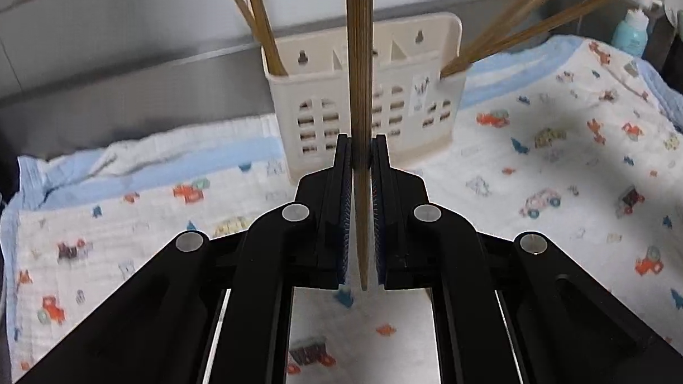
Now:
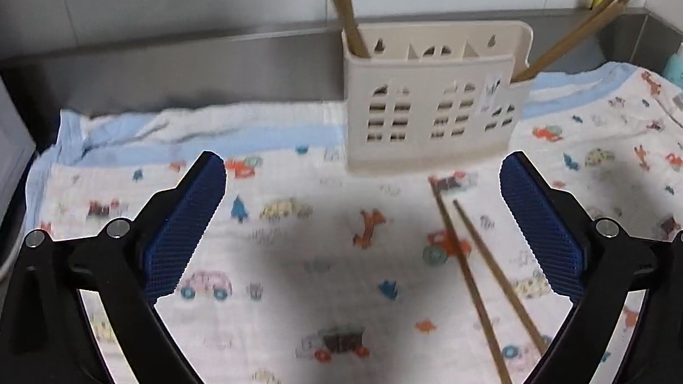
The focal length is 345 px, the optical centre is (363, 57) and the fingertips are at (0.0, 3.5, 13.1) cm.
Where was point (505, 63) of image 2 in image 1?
[431, 62]
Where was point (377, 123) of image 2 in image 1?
[309, 135]
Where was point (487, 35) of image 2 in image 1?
[414, 32]
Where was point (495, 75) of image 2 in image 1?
[422, 75]
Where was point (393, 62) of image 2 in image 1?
[313, 75]
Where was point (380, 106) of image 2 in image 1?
[308, 120]
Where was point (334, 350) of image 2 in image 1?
[302, 362]
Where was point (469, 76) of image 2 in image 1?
[394, 79]
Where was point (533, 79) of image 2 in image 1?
[467, 70]
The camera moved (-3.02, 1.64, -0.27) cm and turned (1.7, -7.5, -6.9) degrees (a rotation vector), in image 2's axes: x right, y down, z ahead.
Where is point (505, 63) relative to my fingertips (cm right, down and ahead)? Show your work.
In image 1: (431, 62)
Lens distortion: too large to triangulate
Depth by eye: about 28.9 cm
Right of the camera: about 12.7 cm
Down from the camera: about 0.5 cm
From the fingertips = (right, down, depth) - fingertips = (12.7, 0.5, 28.9) - (0.0, 3.5, 13.1) = (12.7, -3.0, 15.8) cm
Would the fingertips close on that exact spot? no
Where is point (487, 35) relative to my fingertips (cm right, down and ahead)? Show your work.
In image 1: (414, 32)
Lens distortion: too large to triangulate
Depth by eye: about 34.7 cm
Right of the camera: about 13.2 cm
Down from the camera: about -2.4 cm
From the fingertips = (right, down, depth) - fingertips = (13.2, -2.4, 34.7) - (0.0, 3.5, 13.1) = (13.2, -5.9, 21.6) cm
Would the fingertips close on that exact spot? no
